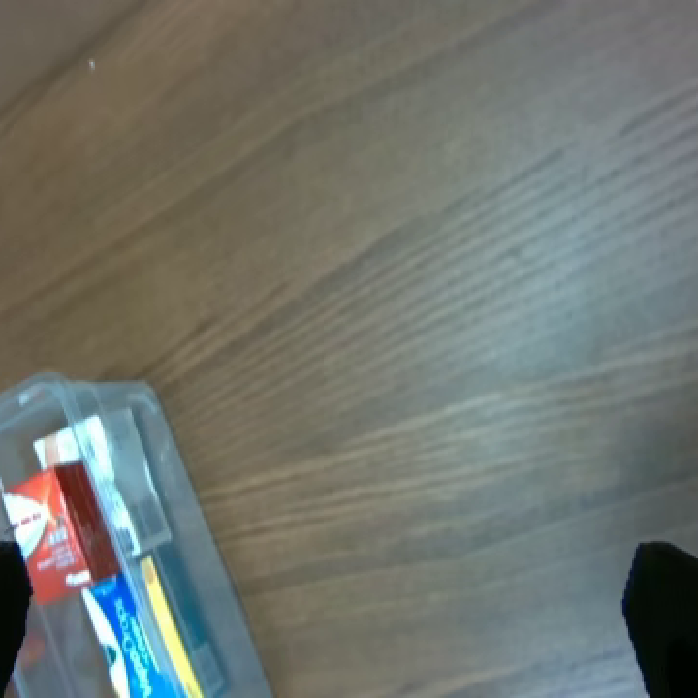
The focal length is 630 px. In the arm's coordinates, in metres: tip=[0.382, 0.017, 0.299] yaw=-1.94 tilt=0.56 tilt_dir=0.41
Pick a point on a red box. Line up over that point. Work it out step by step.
Red box: at (49, 503)
Going straight down, the gripper lands at: (528, 388)
Gap right in the image ~ -0.317 m
Gap up in the image ~ -0.093 m
Image right, in the arm's axes = (cos(yaw), sin(yaw)) = (cos(-1.94), sin(-1.94)) = (-0.361, -0.933)
Image up, in the arm's axes = (-sin(yaw), cos(yaw)) = (0.933, -0.361)
Move = gap right * image right + gap up * image up = -0.317 * (-0.361, -0.933) + (-0.093) * (0.933, -0.361) = (0.028, 0.329) m
Target = tip + move = (0.382, 0.017) + (0.028, 0.329) = (0.410, 0.346) m
Distance to move = sqrt(0.028**2 + 0.329**2) = 0.330 m
Lined up already (within 0.02 m)? 0.330 >= 0.02, so no
